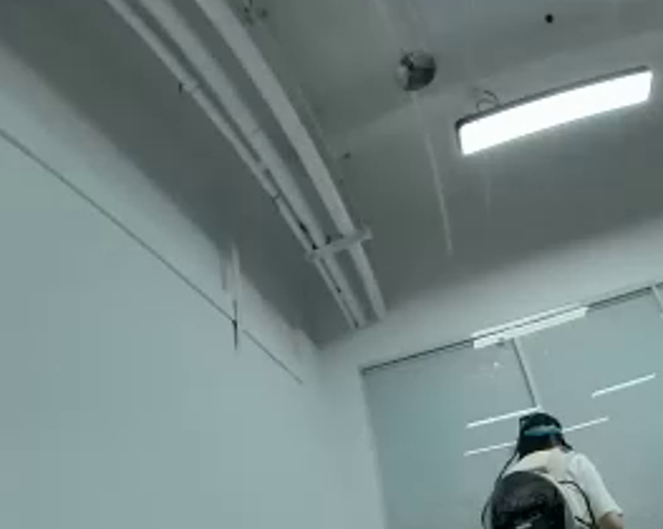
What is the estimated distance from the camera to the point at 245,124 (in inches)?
62.75

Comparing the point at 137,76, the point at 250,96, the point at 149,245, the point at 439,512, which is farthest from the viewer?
the point at 439,512

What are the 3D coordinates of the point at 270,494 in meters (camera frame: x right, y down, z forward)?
(-0.194, 0.912, 1.345)

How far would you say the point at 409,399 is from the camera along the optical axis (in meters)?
2.488

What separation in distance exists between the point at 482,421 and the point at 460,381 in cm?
28.9

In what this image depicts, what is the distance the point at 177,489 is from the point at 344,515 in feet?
5.363

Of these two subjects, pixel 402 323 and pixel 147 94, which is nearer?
pixel 147 94

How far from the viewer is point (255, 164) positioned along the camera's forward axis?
5.678 ft

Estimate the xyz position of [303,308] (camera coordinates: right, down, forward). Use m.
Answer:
(-0.197, 0.319, 2.906)

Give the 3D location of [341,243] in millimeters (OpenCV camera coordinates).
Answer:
(53, -112, 2161)

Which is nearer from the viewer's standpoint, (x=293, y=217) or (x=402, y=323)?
(x=293, y=217)

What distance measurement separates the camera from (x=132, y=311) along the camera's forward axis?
3.302 feet

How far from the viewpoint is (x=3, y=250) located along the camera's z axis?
660 mm

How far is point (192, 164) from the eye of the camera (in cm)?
200.0

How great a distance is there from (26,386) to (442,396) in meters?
2.376

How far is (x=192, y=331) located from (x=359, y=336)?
1.711m

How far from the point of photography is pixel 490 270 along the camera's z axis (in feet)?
9.262

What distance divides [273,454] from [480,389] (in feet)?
4.873

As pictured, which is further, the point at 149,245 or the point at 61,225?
the point at 149,245

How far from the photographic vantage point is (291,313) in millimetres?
2542

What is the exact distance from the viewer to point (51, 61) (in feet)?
3.992

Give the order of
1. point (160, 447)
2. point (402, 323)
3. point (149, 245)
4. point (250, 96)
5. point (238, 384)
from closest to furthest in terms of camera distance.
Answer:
point (160, 447)
point (149, 245)
point (238, 384)
point (250, 96)
point (402, 323)

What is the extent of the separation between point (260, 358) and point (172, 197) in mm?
846
